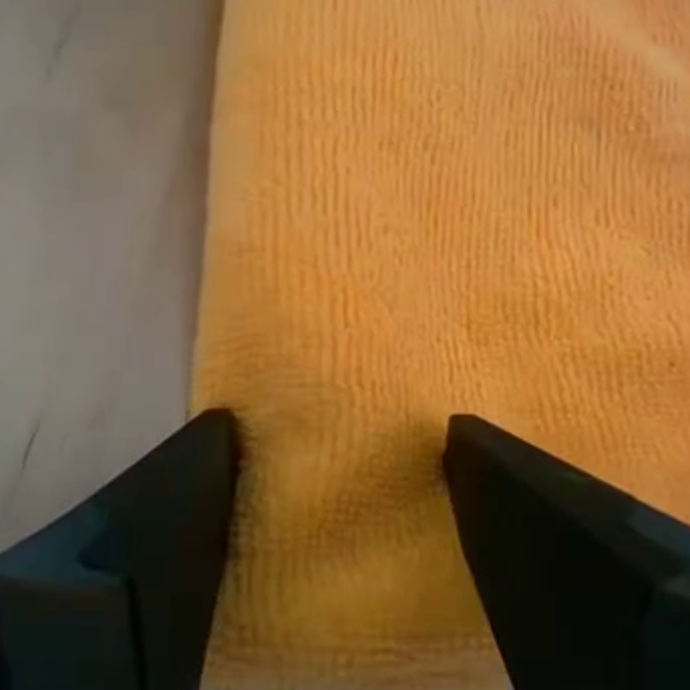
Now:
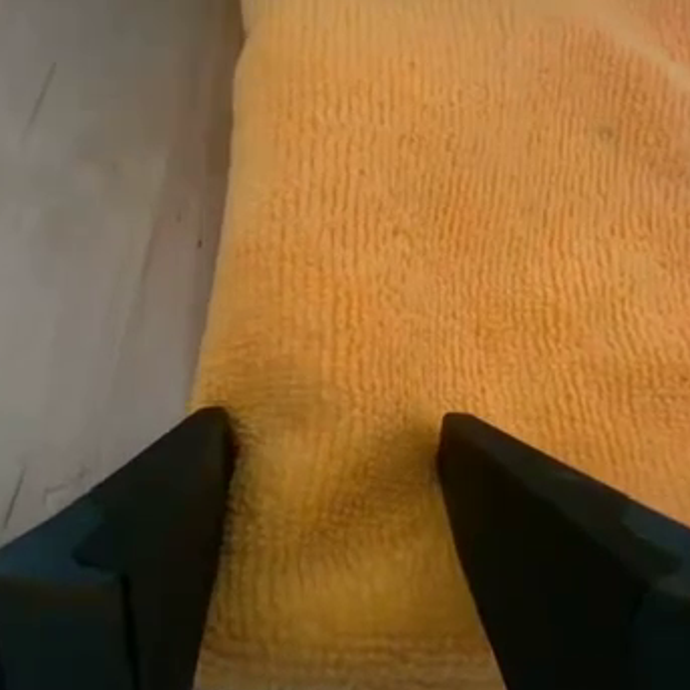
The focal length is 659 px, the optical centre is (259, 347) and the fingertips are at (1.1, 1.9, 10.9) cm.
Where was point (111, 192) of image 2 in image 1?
[131, 143]
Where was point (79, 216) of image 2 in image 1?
[98, 166]
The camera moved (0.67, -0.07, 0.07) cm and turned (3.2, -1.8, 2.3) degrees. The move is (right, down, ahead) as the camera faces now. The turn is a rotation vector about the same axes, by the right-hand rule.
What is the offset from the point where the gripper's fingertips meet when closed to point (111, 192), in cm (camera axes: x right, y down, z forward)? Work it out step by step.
Same point in image 1: (131, 143)
Lens distortion: small
Corrected for the turn = (131, 143) rotated by (-3.2, 1.8, -2.3) degrees = (147, 188)
Shift in x = 147 − 111 = 36 px
Pixels from centre = 147 − 259 = -112 px
Depth = (focal length × move right − pixels from centre × move ahead) ÷ shift = (659 × 0.67 − (-112) × 0.07) ÷ 36 = (441.53 − (-7.84)) ÷ 36 = 449.37 ÷ 36 = 12.5 cm
Right of the camera = (x − centre x) × depth ÷ focal length = (111 − 259) × 12.5 ÷ 659 = -2.8 cm
Down from the camera = (y − centre y) × depth ÷ focal length = (192 − 347) × 12.5 ÷ 659 = -2.9 cm
Offset = (right, down, depth) − fingertips = (-2.8, -2.9, 12.5) − (1.1, 1.9, 10.9) = (-3.9, -4.8, 1.6) cm
Between the fingers? no
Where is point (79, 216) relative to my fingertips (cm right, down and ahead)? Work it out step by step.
Same point in image 1: (98, 166)
Lens distortion: small
Corrected for the turn = (98, 166) rotated by (-3.2, 1.8, -2.3) degrees = (116, 212)
Shift in x = 116 − 79 = 37 px
Pixels from centre = 116 − 259 = -143 px
Depth = (focal length × move right − pixels from centre × move ahead) ÷ shift = (659 × 0.67 − (-143) × 0.07) ÷ 37 = (441.53 − (-10.01)) ÷ 37 = 451.54 ÷ 37 = 12.2 cm
Right of the camera = (x − centre x) × depth ÷ focal length = (79 − 259) × 12.2 ÷ 659 = -3.3 cm
Down from the camera = (y − centre y) × depth ÷ focal length = (216 − 347) × 12.2 ÷ 659 = -2.4 cm
Offset = (right, down, depth) − fingertips = (-3.3, -2.4, 12.2) − (1.1, 1.9, 10.9) = (-4.4, -4.3, 1.3) cm
Between the fingers? no
